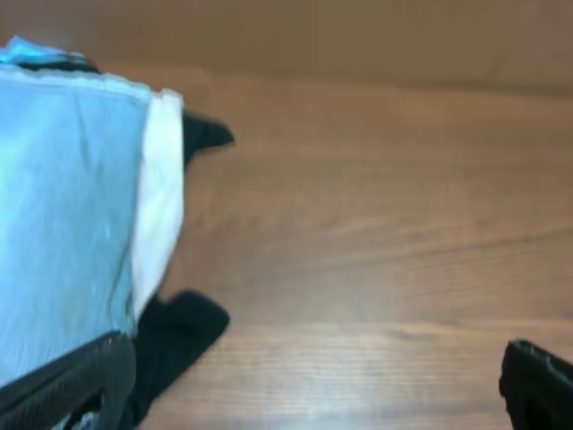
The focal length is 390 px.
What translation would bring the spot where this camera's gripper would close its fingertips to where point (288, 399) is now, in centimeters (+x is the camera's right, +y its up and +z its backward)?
(-0.5, -11.8, -22.5)

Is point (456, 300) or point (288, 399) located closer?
point (288, 399)

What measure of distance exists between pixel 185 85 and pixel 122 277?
1.014ft

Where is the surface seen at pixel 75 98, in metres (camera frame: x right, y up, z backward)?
(-0.216, 0.120, -0.418)

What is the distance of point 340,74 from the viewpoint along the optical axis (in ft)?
1.867

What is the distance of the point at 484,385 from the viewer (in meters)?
0.337

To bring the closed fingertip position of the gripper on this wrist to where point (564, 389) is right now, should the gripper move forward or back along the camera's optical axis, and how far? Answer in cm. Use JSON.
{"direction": "back", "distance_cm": 2.7}

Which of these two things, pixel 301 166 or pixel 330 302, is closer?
pixel 330 302

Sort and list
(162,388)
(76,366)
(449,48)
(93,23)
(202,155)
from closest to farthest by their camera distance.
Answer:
(76,366) → (162,388) → (202,155) → (93,23) → (449,48)

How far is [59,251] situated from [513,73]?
645 mm

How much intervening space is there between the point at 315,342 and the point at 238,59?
15.52 inches

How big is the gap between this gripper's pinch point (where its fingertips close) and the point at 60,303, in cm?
26.1

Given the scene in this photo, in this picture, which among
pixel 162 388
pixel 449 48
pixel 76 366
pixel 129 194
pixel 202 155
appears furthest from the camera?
pixel 449 48

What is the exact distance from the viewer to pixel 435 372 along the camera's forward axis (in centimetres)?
34.1

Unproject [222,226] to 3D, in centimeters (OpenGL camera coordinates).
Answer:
(-6.5, -1.2, -40.8)

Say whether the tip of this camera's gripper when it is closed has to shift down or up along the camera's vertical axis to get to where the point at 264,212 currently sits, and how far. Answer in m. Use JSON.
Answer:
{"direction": "up", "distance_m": 0.037}

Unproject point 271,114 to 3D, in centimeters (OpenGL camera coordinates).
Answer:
(-1.8, 13.2, -51.1)

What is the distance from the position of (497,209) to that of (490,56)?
25.1 centimetres

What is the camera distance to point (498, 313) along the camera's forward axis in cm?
37.8

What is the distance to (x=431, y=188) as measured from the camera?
1.527ft

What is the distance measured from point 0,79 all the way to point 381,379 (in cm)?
47.9

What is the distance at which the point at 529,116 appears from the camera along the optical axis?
1.860ft

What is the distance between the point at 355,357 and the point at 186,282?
169 millimetres

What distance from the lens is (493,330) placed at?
1.206ft

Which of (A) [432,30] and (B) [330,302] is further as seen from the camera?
(A) [432,30]

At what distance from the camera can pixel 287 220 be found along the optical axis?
1.379ft

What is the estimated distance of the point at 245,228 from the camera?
0.410 metres
